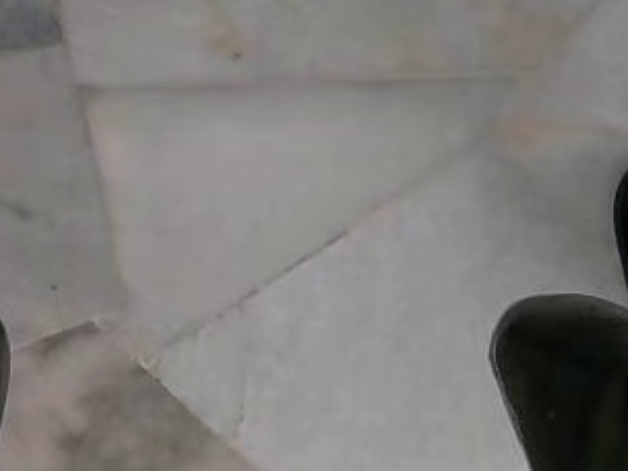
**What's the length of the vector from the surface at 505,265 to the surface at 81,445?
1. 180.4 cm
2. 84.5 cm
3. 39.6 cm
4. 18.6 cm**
3.

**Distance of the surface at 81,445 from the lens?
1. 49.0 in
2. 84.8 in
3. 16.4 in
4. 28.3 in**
4.

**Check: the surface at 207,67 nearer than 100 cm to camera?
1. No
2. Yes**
2.

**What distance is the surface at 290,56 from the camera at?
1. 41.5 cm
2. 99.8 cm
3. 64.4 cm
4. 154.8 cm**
3.

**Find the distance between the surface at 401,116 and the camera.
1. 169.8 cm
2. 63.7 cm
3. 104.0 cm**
2.

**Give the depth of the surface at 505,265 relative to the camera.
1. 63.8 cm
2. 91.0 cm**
1.

